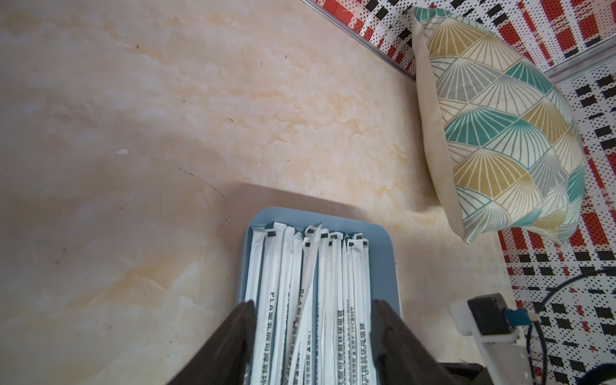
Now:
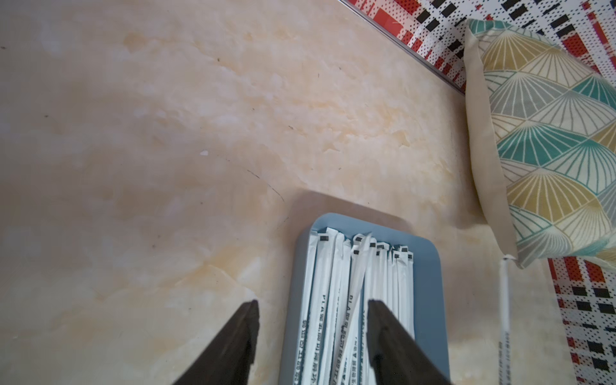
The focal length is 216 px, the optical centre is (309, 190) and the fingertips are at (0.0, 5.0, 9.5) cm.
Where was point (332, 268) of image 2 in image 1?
[281, 263]
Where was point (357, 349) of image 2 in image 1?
[311, 343]
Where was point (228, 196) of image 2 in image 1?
[155, 198]
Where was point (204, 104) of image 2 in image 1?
[120, 97]
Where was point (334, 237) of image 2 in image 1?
[282, 232]
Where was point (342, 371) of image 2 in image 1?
[294, 368]
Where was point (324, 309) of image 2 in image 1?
[273, 307]
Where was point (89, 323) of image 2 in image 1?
out of view
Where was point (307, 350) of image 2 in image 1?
[255, 352]
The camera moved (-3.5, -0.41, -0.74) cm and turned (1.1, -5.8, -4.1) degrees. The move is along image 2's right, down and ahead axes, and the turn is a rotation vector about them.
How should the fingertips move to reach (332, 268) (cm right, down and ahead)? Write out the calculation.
In image 1: (281, 263)
Lens distortion: small
With the camera's turn undone = (281, 263) rotated by (-1.1, 5.8, 4.1) degrees = (298, 266)
Parallax in x = 298 - 332 = -34 px
Pixels from centre = 298 - 309 = -11 px
Depth = (focal length * move right - pixels from centre * move ahead) / parallax = (216 * (-3.5) - (-11) * (-0.74)) / (-34) = (-756 - 8.14) / (-34) = -764.14 / (-34) = 22.5 cm
Right of the camera ≈ 2.3 cm
Down from the camera ≈ 7.6 cm
Offset = (right, down, depth) - fingertips = (2.3, 7.6, 22.5) - (0.0, 5.0, 9.5) = (2.3, 2.6, 13.0) cm
If I closed now, would that point be between the fingertips? no
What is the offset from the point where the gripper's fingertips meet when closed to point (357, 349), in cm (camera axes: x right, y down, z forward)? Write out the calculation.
In image 1: (311, 343)
Lens distortion: small
With the camera's turn undone = (311, 343) rotated by (-1.1, 5.8, 4.1) degrees = (322, 350)
Parallax in x = 322 - 357 = -35 px
Pixels from centre = 322 - 309 = 13 px
Depth = (focal length * move right - pixels from centre * move ahead) / parallax = (216 * (-3.5) - 13 * (-0.74)) / (-35) = (-756 - (-9.62)) / (-35) = -746.38 / (-35) = 21.3 cm
Right of the camera ≈ 4.7 cm
Down from the camera ≈ 14.7 cm
Offset = (right, down, depth) - fingertips = (4.7, 14.7, 21.3) - (0.0, 5.0, 9.5) = (4.7, 9.7, 11.8) cm
If I closed now, would that point be between the fingertips? no
